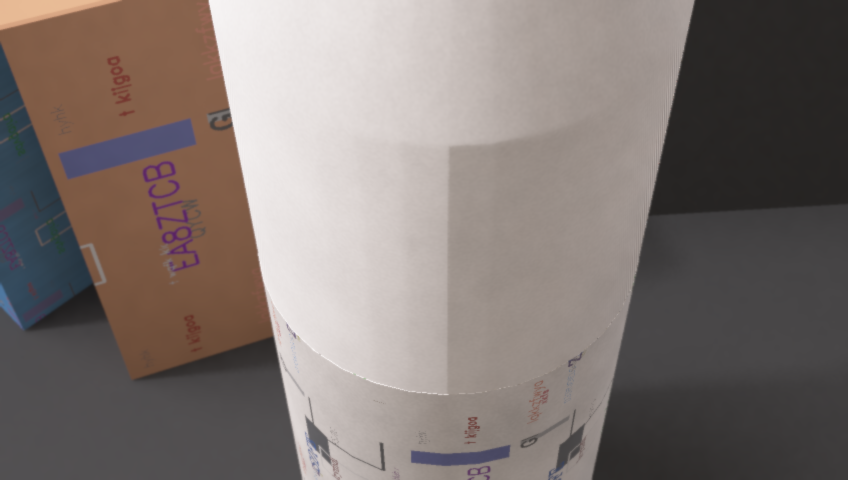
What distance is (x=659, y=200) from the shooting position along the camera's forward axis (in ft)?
1.553

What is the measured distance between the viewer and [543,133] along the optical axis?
0.634ft

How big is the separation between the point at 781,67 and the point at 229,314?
8.34 inches

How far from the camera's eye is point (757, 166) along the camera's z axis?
0.461 meters

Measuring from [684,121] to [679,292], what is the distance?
6.6cm

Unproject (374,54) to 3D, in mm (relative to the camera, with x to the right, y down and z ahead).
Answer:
(-8, -29, 188)

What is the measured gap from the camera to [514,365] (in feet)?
0.813

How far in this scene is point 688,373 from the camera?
436mm

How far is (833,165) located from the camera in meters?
0.464

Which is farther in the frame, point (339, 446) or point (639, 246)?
point (339, 446)

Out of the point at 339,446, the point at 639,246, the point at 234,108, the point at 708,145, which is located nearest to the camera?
the point at 234,108

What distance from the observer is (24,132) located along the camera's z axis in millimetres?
393

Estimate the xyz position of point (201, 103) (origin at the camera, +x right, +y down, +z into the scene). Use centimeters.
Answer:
(-6.4, -3.9, 34.6)

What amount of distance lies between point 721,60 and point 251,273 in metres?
0.177

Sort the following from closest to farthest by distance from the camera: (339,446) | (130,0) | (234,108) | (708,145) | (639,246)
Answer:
(234,108), (639,246), (339,446), (130,0), (708,145)

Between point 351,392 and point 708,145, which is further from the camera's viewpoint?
point 708,145

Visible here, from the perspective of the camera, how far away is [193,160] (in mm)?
362

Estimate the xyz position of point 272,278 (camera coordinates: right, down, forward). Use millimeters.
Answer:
(-32, 8, 257)

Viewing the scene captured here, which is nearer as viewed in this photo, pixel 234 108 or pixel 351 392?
pixel 234 108

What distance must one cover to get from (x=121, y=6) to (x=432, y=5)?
0.501 ft

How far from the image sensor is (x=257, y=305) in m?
0.429

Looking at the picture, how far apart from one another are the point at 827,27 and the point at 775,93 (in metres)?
0.032
